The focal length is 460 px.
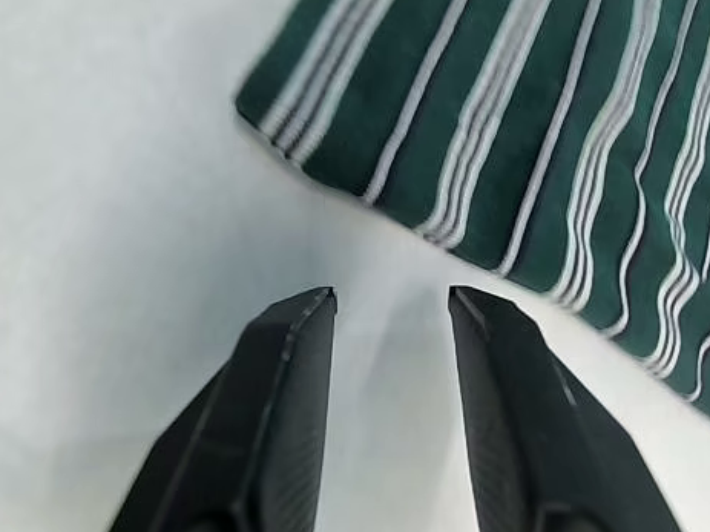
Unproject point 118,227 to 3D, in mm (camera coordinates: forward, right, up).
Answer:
(95, -47, 7)

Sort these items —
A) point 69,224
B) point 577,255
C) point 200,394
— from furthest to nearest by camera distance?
point 577,255 > point 69,224 > point 200,394

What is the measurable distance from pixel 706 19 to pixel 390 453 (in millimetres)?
200

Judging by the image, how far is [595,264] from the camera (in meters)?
0.131

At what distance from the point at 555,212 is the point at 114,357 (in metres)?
0.112

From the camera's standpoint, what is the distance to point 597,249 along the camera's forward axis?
0.433 ft

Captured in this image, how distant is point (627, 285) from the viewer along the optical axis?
137 millimetres

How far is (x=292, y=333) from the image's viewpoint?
72 mm

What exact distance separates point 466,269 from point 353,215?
1.30 inches

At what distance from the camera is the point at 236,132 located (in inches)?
4.11

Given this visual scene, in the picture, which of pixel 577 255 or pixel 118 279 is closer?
pixel 118 279

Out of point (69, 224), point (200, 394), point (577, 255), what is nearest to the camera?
point (200, 394)

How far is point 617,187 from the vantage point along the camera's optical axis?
0.454 feet

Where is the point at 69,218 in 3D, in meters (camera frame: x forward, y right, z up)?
(0.092, -0.055, 0.009)

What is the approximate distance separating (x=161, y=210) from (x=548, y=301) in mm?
101

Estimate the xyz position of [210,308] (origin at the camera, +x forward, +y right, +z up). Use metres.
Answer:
(0.097, -0.030, -0.009)

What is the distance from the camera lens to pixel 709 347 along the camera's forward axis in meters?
0.157

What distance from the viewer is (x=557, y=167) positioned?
0.421ft

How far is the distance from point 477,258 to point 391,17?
6.3 cm

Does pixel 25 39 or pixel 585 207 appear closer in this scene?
pixel 25 39

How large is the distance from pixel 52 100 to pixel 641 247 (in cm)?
15.5

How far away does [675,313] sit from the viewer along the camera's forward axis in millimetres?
147

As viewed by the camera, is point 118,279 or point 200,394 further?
point 118,279
